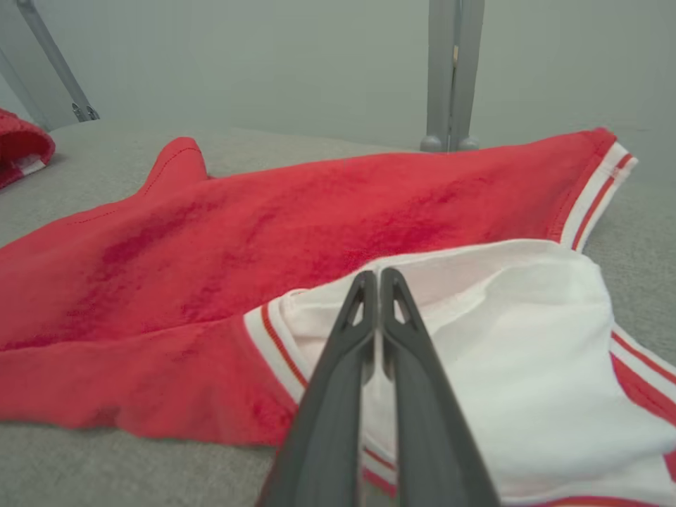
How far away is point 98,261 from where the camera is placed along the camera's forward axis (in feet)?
0.576

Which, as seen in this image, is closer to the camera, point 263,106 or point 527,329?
point 527,329

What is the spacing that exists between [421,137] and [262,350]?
0.557 meters

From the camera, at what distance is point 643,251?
0.647 feet

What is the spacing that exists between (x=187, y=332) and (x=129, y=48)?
901 millimetres

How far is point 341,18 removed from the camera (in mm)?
539

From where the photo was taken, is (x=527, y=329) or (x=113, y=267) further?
(x=113, y=267)

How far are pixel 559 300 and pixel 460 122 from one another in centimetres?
50.4

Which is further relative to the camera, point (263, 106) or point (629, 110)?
point (263, 106)

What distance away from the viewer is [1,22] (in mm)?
842

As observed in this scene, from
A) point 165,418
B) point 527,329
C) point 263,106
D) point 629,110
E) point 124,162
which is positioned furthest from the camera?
point 263,106

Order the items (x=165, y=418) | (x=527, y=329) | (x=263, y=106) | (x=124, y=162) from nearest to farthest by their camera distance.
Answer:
(x=527, y=329) → (x=165, y=418) → (x=124, y=162) → (x=263, y=106)

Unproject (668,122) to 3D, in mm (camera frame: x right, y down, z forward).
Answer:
(443, -177, 417)

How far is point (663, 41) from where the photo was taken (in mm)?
372

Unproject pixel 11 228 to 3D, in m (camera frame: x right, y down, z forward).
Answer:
(-0.264, -0.020, 0.292)

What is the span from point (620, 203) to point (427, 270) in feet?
0.690

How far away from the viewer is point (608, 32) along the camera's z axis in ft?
1.296

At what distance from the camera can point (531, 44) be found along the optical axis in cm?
44.4

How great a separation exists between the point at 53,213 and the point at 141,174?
75 mm

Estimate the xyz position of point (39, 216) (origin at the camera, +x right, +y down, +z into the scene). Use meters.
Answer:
(-0.249, -0.031, 0.301)

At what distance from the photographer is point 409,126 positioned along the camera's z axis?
603mm

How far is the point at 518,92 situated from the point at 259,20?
1.480 ft

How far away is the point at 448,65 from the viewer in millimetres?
510
